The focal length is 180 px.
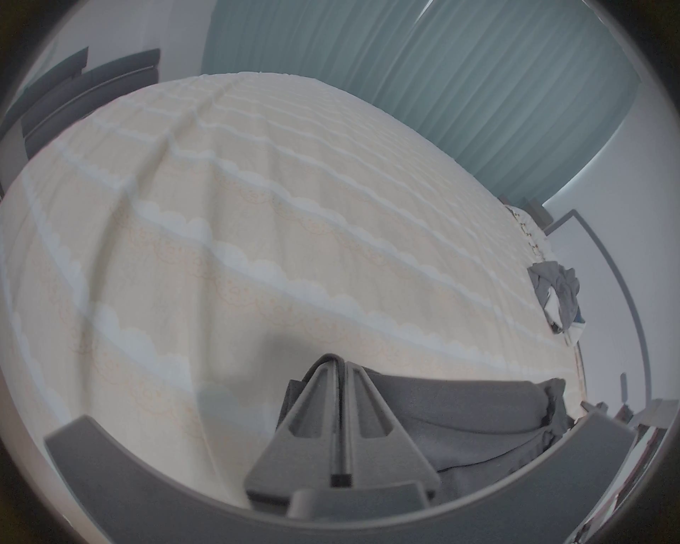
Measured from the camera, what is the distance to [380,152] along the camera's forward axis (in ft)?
1.012

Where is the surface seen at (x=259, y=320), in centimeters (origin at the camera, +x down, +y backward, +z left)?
(2.7, -9.7, 4.5)

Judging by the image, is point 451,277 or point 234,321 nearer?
point 234,321

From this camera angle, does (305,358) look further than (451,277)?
No

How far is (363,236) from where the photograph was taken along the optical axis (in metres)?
0.167

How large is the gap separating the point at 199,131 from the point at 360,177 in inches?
8.42

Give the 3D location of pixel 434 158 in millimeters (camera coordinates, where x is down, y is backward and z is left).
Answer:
(-409, -545, -344)

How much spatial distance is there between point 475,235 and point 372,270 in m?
0.293

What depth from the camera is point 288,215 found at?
14.3cm

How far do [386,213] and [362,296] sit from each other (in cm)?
11.8

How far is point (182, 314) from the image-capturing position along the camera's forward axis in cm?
7.8

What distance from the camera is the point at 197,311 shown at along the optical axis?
8.2 cm

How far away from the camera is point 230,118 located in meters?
0.189

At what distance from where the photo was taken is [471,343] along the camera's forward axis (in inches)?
6.19

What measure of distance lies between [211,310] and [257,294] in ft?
0.092

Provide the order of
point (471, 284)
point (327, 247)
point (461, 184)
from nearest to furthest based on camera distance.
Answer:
1. point (327, 247)
2. point (471, 284)
3. point (461, 184)

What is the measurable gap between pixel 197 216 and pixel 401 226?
197 millimetres

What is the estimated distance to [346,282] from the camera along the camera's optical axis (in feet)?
0.438

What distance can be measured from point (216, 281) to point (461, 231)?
0.347 metres

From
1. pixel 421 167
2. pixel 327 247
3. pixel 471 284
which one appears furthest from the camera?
pixel 421 167

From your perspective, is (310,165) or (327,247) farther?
(310,165)

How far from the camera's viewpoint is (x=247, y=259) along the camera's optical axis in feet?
0.364

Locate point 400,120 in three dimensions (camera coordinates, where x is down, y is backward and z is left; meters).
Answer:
(-1.079, -1.036, -0.437)
